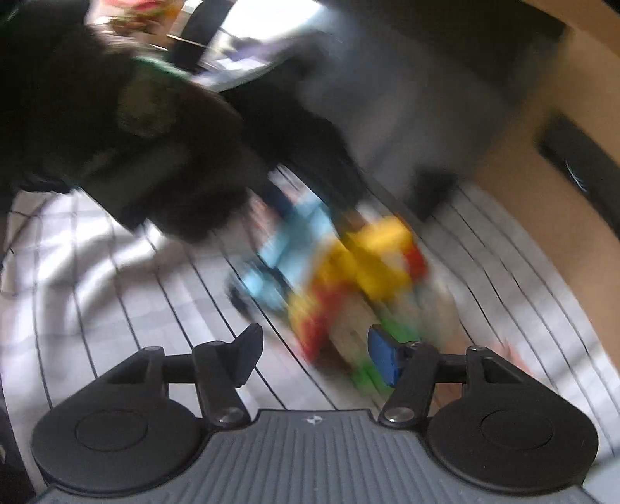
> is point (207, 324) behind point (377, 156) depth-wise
no
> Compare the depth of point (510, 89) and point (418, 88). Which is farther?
point (418, 88)
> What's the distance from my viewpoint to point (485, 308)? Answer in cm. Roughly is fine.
37
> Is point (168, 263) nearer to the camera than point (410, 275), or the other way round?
point (168, 263)
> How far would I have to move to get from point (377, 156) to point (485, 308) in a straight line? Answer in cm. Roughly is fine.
27
